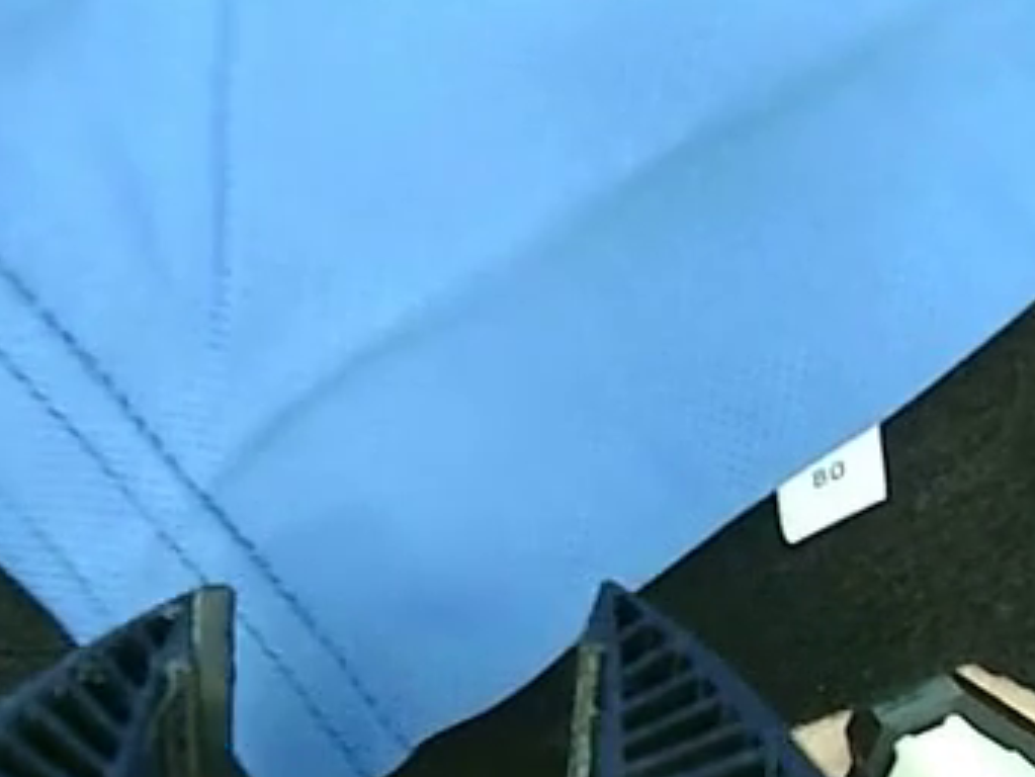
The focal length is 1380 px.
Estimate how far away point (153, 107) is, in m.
0.137
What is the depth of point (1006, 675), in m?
0.202
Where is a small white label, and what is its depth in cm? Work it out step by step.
Location: (845, 481)
Endpoints: (779, 514), (885, 461)
Apparent size = √((885 − 779)² + (514 − 461)²) = 119 px
Actual size ≈ 1.5 cm
Depth = focal length × actual size ÷ apparent size = 1380 × 1.5 ÷ 119 = 17.4 cm
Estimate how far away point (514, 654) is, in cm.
17.9
